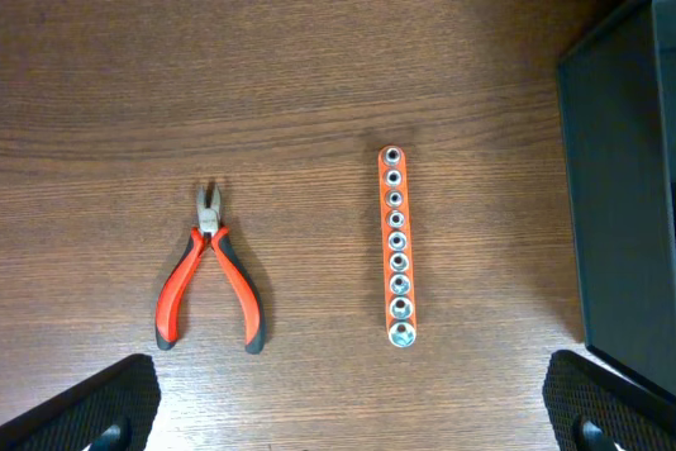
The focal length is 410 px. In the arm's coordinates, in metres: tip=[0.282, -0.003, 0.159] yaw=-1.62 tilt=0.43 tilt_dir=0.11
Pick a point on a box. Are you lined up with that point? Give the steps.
Box: at (658, 75)
Going straight down, the gripper lands at: (371, 272)
Gap right in the picture: about 0.124 m
Gap up in the picture: about 0.097 m
Picture right, in the arm's axes = (cos(yaw), sin(yaw)) = (cos(-1.62), sin(-1.62)) = (-0.049, -0.999)
Picture up, in the arm's axes = (-sin(yaw), cos(yaw)) = (0.999, -0.049)
Move = gap right * picture right + gap up * picture up = 0.124 * (-0.049, -0.999) + 0.097 * (0.999, -0.049) = (0.091, -0.129) m
New position = tip + move = (0.282, -0.003) + (0.091, -0.129) = (0.373, -0.132) m
Length of the move = sqrt(0.091^2 + (-0.129)^2) = 0.158 m
Lined up (within 0.02 m)? 0.158 >= 0.02, so no
